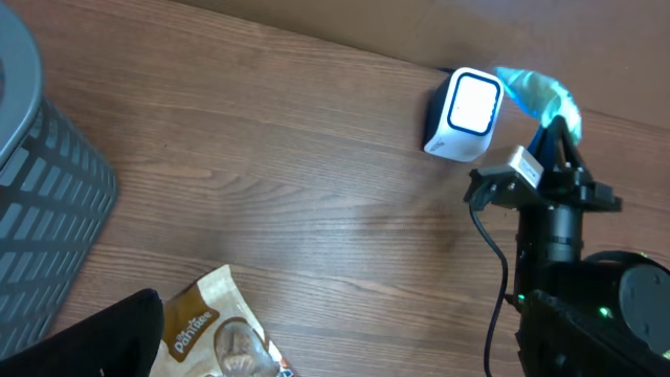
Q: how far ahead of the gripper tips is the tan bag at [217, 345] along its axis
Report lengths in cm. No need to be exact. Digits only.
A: 21
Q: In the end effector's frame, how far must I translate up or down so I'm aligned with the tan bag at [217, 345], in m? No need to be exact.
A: down 0.27
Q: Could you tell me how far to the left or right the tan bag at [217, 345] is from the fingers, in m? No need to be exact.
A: left 0.14
